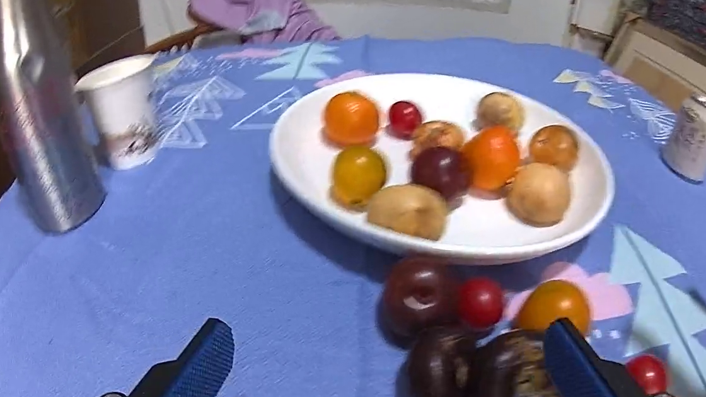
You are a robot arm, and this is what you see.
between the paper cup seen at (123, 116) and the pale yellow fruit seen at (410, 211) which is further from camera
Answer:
The paper cup
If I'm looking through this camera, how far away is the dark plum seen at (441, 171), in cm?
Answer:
Approx. 23.4 cm
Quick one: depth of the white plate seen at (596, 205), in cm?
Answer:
Approx. 23.2 cm
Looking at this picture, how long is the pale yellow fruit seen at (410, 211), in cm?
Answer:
Approx. 4.1 cm
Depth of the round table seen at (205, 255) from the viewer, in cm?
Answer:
Approx. 21.8 cm
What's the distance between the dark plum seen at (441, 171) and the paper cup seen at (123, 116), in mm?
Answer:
Approx. 253 mm
